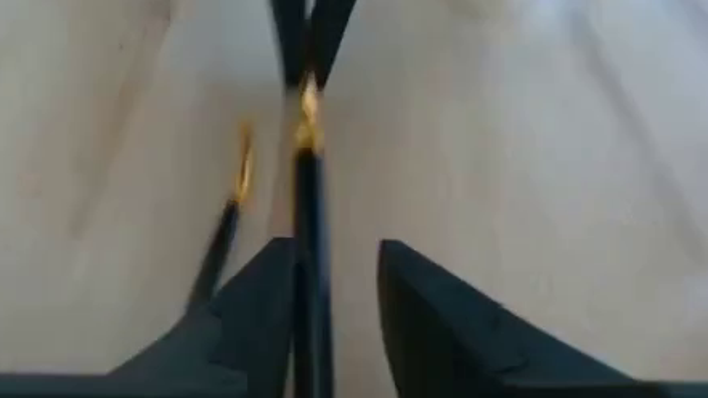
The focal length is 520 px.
What's the camera's distance to the spot at (x=26, y=8), in mm?
Approximately 174 millimetres.
Give me the direct distance from the spot at (x=23, y=60) to the spot at (x=161, y=174). In mm, please.
roughly 67 millimetres
Measure the spot at (x=301, y=342) to the spot at (x=307, y=284), straight line. In mm, please.
17 millimetres
What's the depth of the spot at (x=161, y=174) in this frame, in mm?
Looks like 143 millimetres.
what depth is the spot at (x=301, y=342) at
In mm, please.
Approximately 115 millimetres.
Give me the direct distance from the spot at (x=26, y=8) to the spot at (x=679, y=355). In mm, please.
It's about 233 millimetres.
Please report the distance between the lens and the spot at (x=679, y=355). In mm, please.
The depth is 149 millimetres.
Distance from camera: which is greater, the spot at (x=23, y=60) or the spot at (x=307, y=284)?
The spot at (x=23, y=60) is the farther one.
